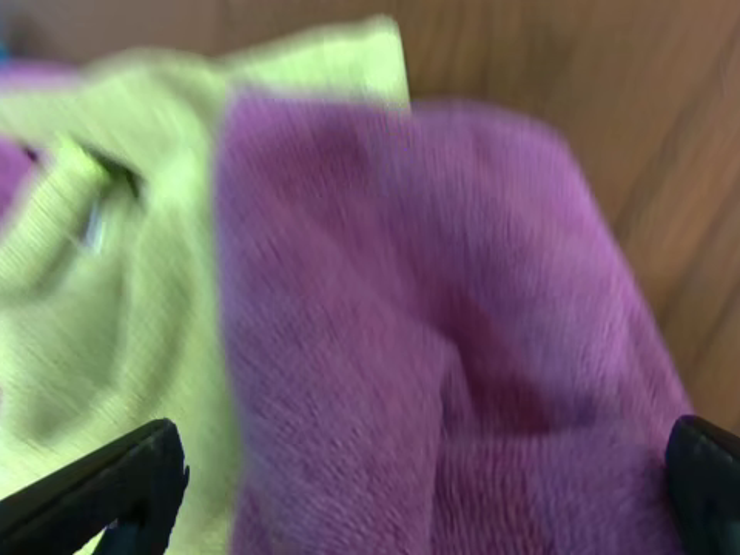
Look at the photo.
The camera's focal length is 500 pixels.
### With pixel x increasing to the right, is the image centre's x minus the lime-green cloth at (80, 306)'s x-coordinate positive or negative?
positive

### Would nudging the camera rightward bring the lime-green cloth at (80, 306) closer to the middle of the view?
no

